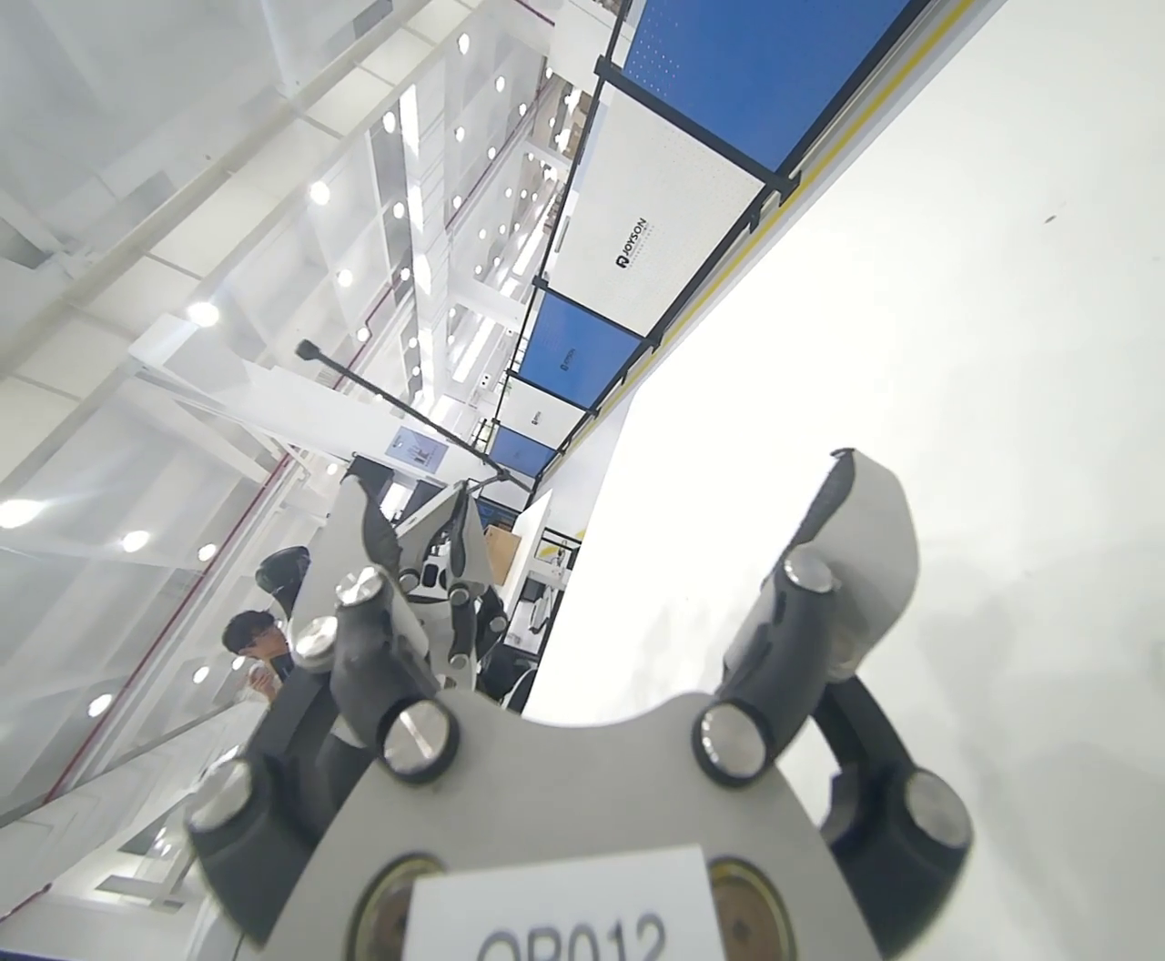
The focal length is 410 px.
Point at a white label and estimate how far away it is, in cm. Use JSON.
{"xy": [644, 905], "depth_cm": 4.3}
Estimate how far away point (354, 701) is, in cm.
6.4
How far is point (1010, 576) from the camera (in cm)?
14.0
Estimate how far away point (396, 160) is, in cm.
504.9
